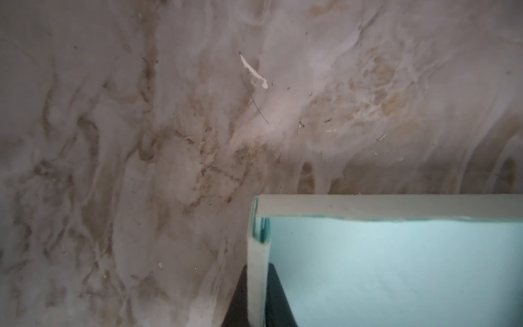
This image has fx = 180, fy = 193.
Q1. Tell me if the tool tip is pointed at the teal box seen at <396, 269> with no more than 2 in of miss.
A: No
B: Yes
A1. A: No

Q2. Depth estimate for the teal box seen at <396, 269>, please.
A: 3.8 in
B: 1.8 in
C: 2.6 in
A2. A: 3.8 in

